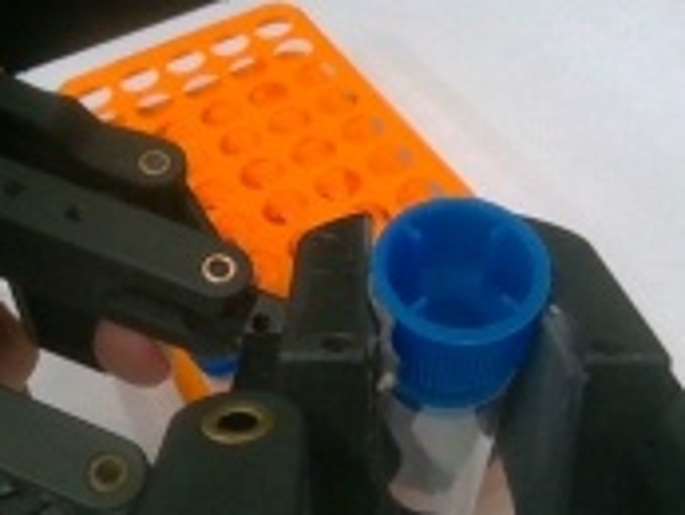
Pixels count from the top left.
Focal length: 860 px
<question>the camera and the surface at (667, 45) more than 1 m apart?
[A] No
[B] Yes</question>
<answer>[A] No</answer>
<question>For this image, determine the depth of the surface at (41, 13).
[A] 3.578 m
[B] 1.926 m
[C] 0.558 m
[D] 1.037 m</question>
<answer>[D] 1.037 m</answer>
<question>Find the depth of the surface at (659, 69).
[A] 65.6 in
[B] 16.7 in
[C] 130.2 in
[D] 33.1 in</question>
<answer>[B] 16.7 in</answer>
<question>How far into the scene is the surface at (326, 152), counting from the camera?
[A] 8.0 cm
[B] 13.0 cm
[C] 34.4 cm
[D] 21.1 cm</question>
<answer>[C] 34.4 cm</answer>
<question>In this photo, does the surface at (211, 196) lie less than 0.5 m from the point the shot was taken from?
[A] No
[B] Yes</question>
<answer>[B] Yes</answer>
